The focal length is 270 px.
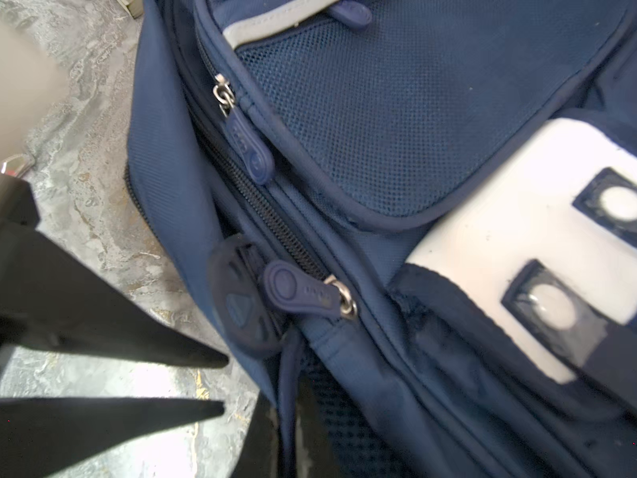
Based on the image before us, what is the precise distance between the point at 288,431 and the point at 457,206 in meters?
0.094

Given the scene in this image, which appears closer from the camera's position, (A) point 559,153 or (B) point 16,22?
(A) point 559,153

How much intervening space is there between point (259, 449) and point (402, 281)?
0.212 feet

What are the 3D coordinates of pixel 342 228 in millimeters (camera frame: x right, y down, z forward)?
(8, -4, 107)

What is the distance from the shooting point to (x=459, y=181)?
110 mm

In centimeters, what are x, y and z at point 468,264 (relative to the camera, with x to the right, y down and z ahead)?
(5.1, 0.8, 10.0)

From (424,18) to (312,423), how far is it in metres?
0.167

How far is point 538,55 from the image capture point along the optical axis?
14.1 cm

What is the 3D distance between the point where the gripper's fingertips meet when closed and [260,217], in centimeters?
5.8

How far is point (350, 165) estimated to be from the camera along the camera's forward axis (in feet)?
0.331

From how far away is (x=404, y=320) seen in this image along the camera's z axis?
0.099m

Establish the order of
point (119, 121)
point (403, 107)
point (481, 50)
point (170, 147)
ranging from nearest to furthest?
point (170, 147) → point (403, 107) → point (481, 50) → point (119, 121)

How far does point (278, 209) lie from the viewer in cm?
10.2

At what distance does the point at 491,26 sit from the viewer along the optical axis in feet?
0.473

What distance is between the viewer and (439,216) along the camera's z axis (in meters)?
0.105

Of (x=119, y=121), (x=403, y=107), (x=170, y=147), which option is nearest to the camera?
(x=170, y=147)

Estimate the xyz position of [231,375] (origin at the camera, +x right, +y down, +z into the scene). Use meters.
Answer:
(-0.055, 0.078, 0.159)

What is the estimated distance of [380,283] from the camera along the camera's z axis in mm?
103

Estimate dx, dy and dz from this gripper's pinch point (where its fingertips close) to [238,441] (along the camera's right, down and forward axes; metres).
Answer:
(-0.033, 0.062, 0.059)

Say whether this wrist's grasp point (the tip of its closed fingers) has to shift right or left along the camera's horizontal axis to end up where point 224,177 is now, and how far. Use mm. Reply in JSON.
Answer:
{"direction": "left", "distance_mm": 25}

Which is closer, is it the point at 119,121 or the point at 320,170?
the point at 320,170

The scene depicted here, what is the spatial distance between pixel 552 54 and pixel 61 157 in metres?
0.311

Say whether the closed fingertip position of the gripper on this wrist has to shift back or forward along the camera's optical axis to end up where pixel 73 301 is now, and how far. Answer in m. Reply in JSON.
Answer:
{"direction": "back", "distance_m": 0.031}

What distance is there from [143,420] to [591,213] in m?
0.160

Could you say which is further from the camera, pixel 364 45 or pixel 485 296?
pixel 364 45

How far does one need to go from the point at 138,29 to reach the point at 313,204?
0.245 metres

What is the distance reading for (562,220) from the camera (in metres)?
0.107
